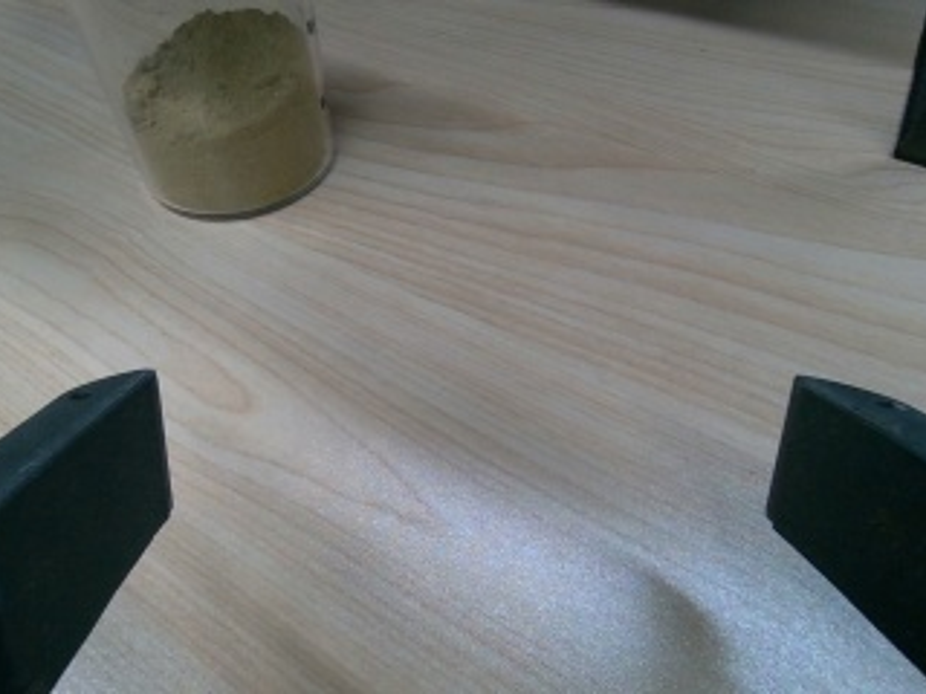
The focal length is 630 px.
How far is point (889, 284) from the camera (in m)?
0.13
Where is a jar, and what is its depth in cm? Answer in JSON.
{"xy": [209, 65], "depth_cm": 12.6}
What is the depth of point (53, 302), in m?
0.14
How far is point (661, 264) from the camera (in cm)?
13.5
